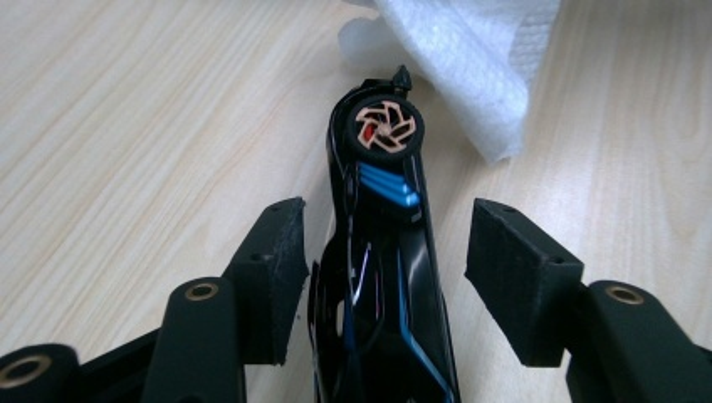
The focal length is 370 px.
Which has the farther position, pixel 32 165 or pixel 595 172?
pixel 32 165

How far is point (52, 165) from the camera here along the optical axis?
18.4 cm

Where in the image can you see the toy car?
(382, 252)

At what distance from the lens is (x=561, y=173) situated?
16.2cm

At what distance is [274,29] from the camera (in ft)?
0.70

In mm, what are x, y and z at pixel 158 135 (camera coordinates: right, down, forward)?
(-102, -34, 187)

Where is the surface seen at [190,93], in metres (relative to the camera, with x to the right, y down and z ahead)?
(-0.090, -0.059, 0.197)

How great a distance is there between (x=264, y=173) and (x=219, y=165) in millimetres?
24

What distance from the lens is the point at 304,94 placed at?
0.19 meters

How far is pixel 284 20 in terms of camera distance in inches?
8.46

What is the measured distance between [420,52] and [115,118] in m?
0.17

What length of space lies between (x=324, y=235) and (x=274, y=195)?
3.2 centimetres

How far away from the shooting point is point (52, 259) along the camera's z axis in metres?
0.16

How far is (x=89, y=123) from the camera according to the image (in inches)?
7.62

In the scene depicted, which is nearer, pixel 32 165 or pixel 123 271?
pixel 123 271

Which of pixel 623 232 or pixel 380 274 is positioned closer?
pixel 380 274

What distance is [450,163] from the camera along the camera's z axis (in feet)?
0.55

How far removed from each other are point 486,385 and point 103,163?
0.658 feet
